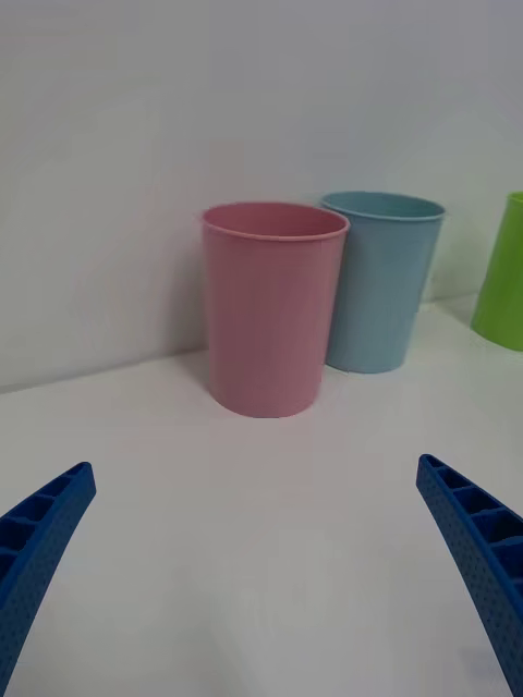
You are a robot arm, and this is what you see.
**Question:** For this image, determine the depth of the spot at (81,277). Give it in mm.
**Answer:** Looks like 523 mm.

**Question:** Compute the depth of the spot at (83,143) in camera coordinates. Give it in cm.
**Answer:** Around 45.9 cm.

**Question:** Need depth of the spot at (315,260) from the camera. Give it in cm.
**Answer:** 42.3 cm, roughly.

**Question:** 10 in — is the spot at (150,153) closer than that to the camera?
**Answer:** No

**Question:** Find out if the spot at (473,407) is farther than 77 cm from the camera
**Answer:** No

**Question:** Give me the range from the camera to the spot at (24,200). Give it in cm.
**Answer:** I'd say 46.0 cm.

